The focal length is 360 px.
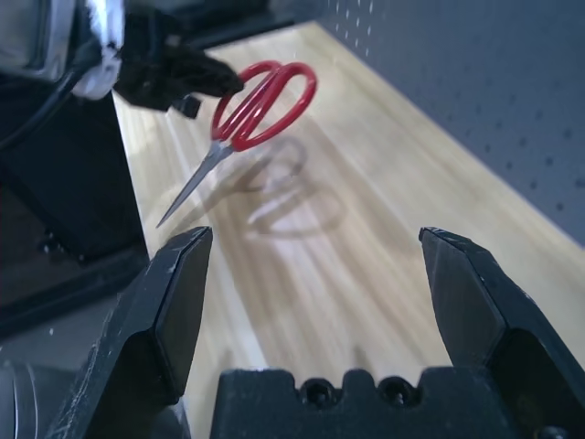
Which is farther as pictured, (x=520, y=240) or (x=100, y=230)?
(x=100, y=230)

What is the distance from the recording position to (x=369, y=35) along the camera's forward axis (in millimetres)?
395

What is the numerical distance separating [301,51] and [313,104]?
11.9 centimetres

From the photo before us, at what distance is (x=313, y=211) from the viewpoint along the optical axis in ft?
0.959

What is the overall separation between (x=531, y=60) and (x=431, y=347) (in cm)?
19.9

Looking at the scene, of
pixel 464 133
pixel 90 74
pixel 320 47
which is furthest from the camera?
pixel 320 47

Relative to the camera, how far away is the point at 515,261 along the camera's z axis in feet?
0.817

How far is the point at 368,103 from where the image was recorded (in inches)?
14.98

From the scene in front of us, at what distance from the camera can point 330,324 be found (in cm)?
22.9

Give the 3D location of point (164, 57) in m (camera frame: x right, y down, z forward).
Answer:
(-0.078, -0.100, 0.223)

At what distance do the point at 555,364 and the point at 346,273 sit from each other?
187 millimetres

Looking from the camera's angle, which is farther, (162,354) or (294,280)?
(294,280)

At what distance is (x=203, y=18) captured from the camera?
2.434 ft

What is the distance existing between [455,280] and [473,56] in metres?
0.248

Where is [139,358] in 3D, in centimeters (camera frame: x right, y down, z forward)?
(-3.3, 3.1, 7.7)

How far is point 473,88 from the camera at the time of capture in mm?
290

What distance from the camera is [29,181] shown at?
738mm

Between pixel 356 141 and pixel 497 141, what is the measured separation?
118 mm

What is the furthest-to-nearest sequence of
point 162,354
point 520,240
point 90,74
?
point 520,240 → point 90,74 → point 162,354

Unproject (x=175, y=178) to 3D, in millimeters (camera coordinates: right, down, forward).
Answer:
(-104, -36, 328)

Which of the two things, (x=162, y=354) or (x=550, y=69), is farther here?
(x=550, y=69)

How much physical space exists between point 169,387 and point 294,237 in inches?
7.64

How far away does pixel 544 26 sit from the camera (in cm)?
22.5
